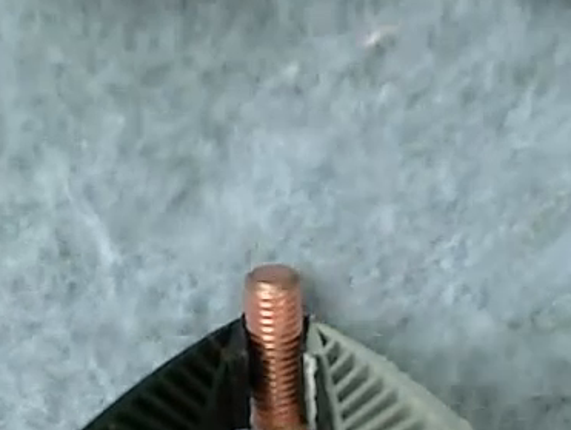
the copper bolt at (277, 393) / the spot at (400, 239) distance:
0.034 m
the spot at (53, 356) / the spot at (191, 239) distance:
0.038 m
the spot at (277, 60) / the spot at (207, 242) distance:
0.034 m
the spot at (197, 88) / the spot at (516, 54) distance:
0.050 m
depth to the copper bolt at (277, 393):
0.119 m
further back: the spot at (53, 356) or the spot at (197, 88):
the spot at (53, 356)
